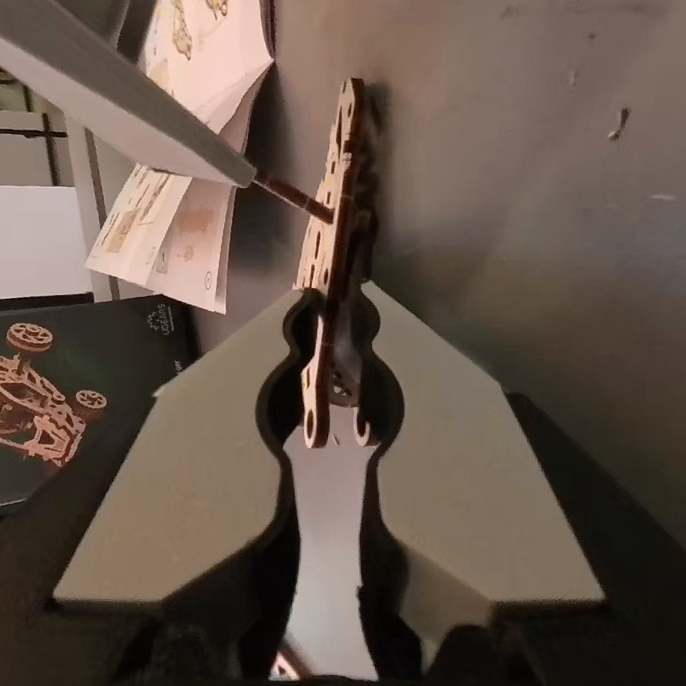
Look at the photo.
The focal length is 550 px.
Looking at this photo, what's the depth of pixel column 295, row 396? Use m. Number only. 0.107
How far back from the lens is pixel column 602, row 367? Use m. Number only. 0.096
What depth would a depth sensor at the camera report for pixel column 618, row 363? Use m. Number only. 0.094
Need depth of pixel column 359, row 575 from the camera. Use m. Number only. 0.180
